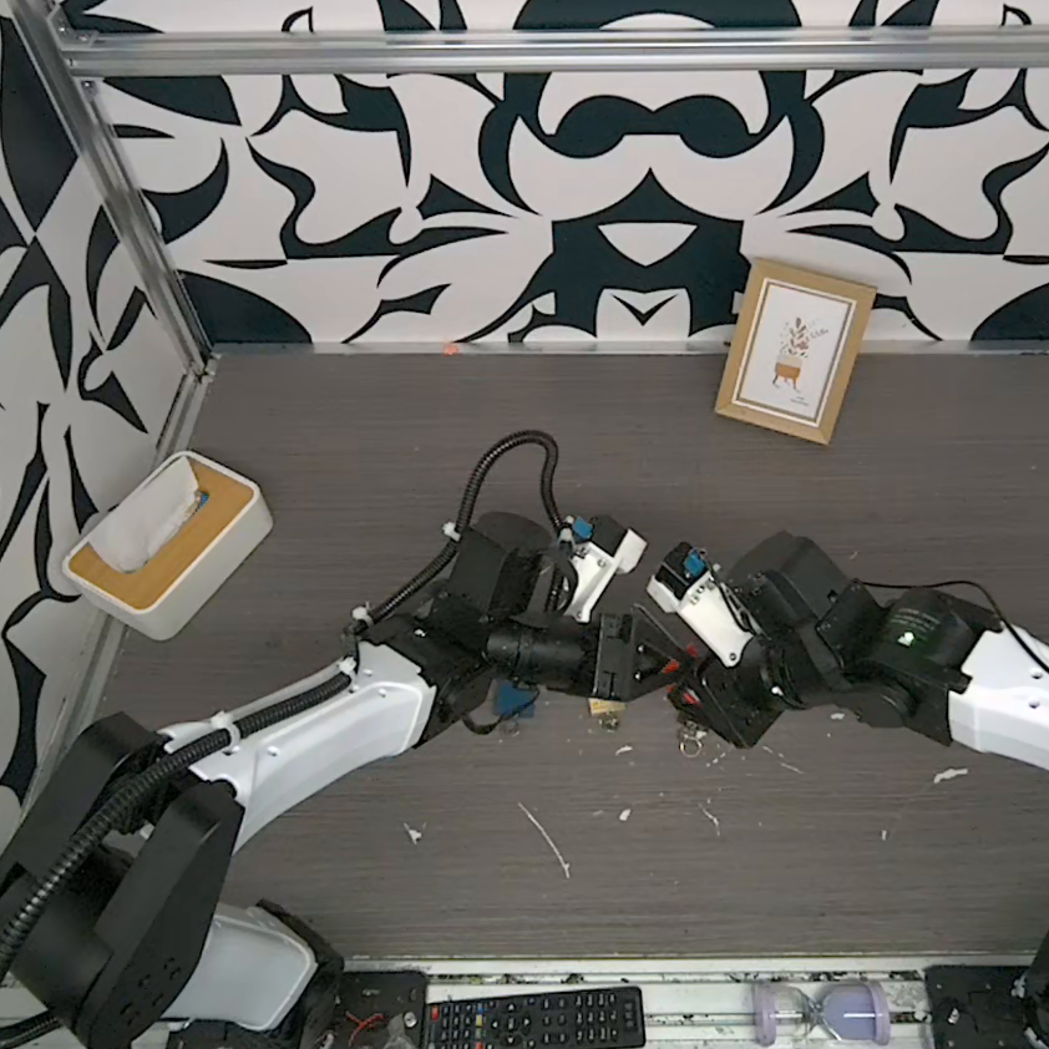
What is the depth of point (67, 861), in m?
0.397
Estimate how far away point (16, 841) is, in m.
0.450
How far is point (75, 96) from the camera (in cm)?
97.6
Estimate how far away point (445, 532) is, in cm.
68.4
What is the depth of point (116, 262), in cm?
109.5
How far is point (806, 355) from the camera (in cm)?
111.6
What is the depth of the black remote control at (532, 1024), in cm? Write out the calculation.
Real size ≈ 17.4 cm
Edges: (422, 1033), (643, 1015)
Size in the image = sqrt((643 - 422)^2 + (1033 - 1015)^2) = 222 px
Focal length ≈ 940 px
Depth = focal length * real size / size in the image = 940 * 17.4 / 222 = 73.7 cm
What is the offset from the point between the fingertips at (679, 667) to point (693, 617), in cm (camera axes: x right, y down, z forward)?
0.4, -5.7, -8.3
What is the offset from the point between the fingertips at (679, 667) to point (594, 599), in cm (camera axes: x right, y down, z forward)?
-7.1, -6.4, -4.7
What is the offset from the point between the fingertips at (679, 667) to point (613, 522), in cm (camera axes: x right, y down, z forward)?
-5.6, -12.2, 0.0
